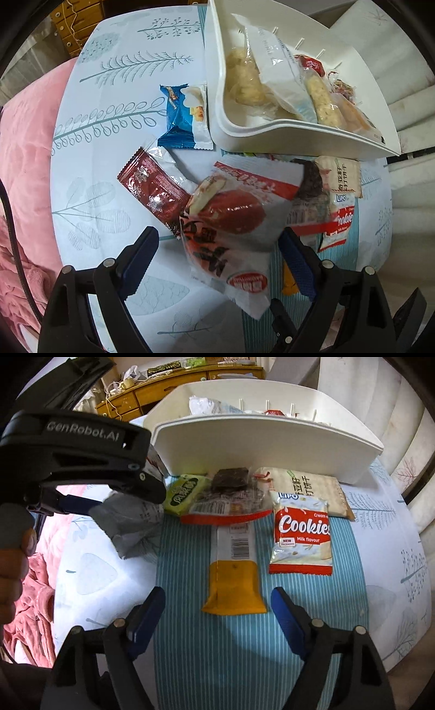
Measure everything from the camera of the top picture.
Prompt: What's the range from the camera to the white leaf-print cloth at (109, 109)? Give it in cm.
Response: ~14.8 centimeters

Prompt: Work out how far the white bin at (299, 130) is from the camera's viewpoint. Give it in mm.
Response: ~94 millimeters

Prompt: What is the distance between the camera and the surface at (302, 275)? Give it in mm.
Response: ~73 millimeters

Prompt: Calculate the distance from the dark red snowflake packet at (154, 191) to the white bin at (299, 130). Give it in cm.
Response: ~12.3 centimeters

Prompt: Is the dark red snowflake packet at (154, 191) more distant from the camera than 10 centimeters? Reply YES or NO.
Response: YES

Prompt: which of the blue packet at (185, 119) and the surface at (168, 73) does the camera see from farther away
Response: the surface at (168, 73)

